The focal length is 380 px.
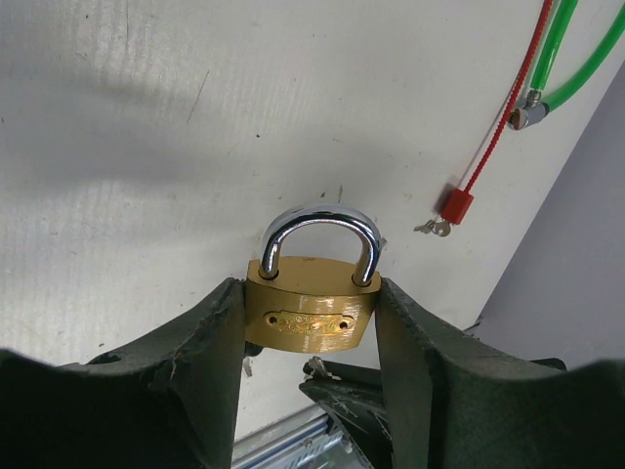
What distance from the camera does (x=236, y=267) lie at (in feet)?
0.758

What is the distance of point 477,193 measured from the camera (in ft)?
1.352

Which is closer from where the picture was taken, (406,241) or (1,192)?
(1,192)

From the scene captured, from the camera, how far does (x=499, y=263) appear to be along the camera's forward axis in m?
0.603

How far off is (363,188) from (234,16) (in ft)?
0.481

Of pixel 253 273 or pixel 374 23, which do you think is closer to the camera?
pixel 253 273

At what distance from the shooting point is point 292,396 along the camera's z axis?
36.1 centimetres

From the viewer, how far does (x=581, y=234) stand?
59.5 centimetres

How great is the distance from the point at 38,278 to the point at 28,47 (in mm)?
90

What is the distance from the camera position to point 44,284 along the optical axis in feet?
0.530

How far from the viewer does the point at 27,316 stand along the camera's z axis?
0.163m

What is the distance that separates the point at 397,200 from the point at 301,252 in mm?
101

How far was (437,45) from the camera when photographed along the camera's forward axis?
251 mm

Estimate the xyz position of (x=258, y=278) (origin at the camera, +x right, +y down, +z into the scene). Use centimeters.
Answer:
(-1.8, 1.4, 12.9)

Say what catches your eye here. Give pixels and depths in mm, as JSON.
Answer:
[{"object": "chrome shackle", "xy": [317, 218], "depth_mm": 116}, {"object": "brass padlock", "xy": [312, 313], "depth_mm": 127}, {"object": "red tag", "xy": [455, 205], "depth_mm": 354}]

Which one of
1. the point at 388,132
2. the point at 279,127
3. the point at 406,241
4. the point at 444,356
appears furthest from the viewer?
the point at 406,241

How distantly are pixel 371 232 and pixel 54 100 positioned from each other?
120mm

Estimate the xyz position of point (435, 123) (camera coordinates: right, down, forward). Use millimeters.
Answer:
(94, -89, 294)
